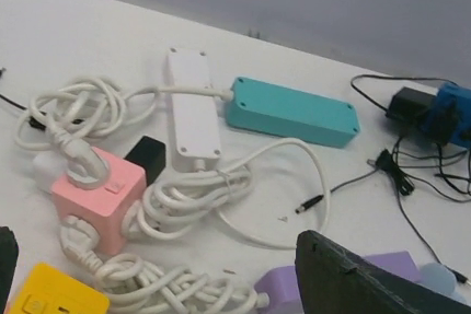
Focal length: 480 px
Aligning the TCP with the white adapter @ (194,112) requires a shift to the right.
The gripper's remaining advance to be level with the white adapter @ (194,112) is 30.8 cm.
